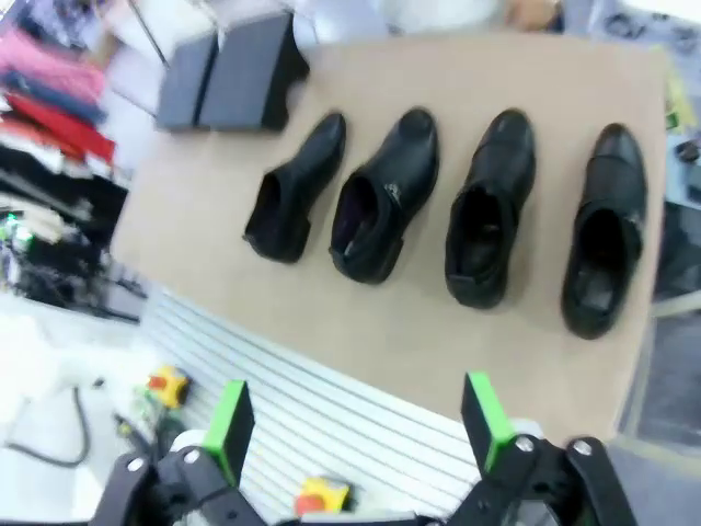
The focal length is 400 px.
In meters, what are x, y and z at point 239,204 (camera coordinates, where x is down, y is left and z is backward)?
(-0.128, 0.220, -0.744)

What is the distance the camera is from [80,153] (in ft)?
5.32

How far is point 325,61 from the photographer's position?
73.1 centimetres

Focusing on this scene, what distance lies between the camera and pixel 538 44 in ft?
1.69

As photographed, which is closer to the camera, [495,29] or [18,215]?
[495,29]

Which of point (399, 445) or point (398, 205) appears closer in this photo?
point (398, 205)

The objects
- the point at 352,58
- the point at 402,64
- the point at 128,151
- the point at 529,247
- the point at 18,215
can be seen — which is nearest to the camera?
the point at 529,247

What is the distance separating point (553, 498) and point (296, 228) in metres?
0.55

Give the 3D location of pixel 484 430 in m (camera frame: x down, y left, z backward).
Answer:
(0.047, -0.039, -0.106)

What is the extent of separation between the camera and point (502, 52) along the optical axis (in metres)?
0.54

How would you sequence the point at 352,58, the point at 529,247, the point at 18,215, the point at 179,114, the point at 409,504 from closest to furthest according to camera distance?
the point at 529,247, the point at 409,504, the point at 352,58, the point at 179,114, the point at 18,215

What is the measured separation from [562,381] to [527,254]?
0.16m

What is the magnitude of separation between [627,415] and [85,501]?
170.6cm

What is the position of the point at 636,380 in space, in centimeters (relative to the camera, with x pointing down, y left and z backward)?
(34.9, -89.7, -99.8)

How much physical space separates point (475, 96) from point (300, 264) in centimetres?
38.1

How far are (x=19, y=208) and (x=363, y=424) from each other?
1902mm

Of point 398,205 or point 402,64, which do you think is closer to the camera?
point 398,205

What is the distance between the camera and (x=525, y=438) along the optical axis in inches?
3.71

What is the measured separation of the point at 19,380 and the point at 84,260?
7.915 ft

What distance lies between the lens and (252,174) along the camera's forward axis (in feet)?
2.45

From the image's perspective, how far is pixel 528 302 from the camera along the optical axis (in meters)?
0.45

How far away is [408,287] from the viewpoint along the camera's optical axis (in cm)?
53.2

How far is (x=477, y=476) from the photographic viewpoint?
1.759ft
